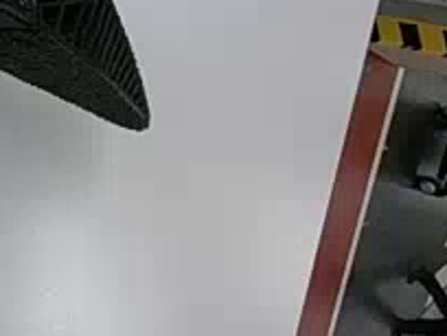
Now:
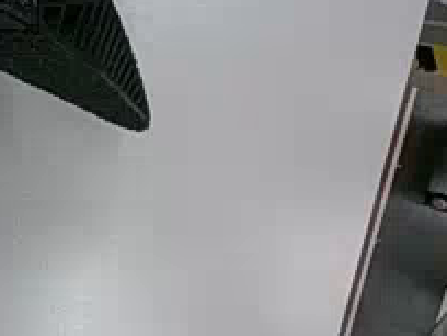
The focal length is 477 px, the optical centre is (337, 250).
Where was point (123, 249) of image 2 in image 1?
[25, 191]
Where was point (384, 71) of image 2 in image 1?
[339, 26]
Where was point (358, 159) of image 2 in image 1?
[313, 119]
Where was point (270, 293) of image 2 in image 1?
[215, 254]
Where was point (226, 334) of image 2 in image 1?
[164, 295]
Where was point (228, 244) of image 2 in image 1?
[160, 198]
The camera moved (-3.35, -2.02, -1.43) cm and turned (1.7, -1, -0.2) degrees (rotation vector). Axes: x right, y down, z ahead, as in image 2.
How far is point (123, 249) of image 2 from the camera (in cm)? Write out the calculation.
In image 1: (25, 191)
Lens distortion: small
Corrected for the turn = (25, 191) rotated by (-1.7, 1, 0.2) degrees = (38, 205)
Parallax in x = 38 - 123 = -85 px
Pixels from centre = 38 - 337 = -299 px
Depth = (focal length * move right - pixels from centre * move ahead) / parallax = (477 * (-3.35) - (-299) * (-1.43)) / (-85) = (-1597.95 - 427.57) / (-85) = -2025.52 / (-85) = 23.8 cm
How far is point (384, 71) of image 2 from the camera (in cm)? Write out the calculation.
In image 1: (339, 26)
Lens distortion: small
Corrected for the turn = (339, 26) rotated by (-1.7, 1, 0.2) degrees = (348, 43)
Parallax in x = 348 - 384 = -36 px
Pixels from centre = 348 - 337 = 11 px
Depth = (focal length * move right - pixels from centre * move ahead) / parallax = (477 * (-3.35) - 11 * (-1.43)) / (-36) = (-1597.95 - (-15.73)) / (-36) = -1582.22 / (-36) = 44.0 cm
